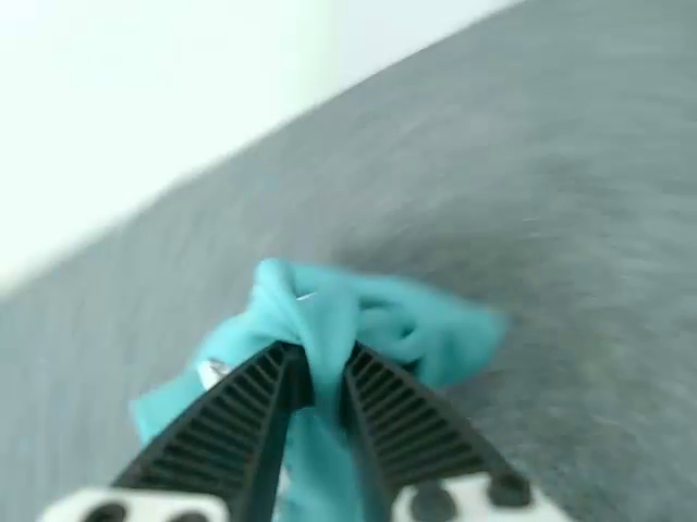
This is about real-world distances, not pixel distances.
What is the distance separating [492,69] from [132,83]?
316mm

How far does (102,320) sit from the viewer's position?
0.459 m

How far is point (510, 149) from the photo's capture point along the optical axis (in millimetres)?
411

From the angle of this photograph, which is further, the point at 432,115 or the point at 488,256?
the point at 432,115

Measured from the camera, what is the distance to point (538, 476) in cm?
31.2

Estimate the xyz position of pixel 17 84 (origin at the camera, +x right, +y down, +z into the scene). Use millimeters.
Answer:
(-255, -138, 381)

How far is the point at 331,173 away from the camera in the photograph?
1.481ft

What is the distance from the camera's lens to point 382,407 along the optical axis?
0.332 feet

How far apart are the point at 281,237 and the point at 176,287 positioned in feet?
0.351

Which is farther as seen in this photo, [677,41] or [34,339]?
[34,339]

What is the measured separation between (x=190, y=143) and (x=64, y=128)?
0.348 ft

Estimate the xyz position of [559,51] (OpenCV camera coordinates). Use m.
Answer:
(0.188, -0.186, 0.436)

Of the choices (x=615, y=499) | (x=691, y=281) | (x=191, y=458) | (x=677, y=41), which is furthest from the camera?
(x=677, y=41)

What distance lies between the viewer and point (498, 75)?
444 mm

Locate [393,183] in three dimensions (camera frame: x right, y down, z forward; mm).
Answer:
(41, -69, 429)

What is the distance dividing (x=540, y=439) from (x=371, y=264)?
0.576 ft

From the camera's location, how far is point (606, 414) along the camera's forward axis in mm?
316

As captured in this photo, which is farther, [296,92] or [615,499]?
[296,92]

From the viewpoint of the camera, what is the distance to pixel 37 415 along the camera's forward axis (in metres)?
0.438

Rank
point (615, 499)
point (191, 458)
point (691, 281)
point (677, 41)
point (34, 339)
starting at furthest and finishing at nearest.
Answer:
point (34, 339) → point (677, 41) → point (691, 281) → point (615, 499) → point (191, 458)

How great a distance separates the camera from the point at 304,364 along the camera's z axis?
122 millimetres

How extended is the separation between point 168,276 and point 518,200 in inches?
12.42

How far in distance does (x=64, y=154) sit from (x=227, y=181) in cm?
14.3
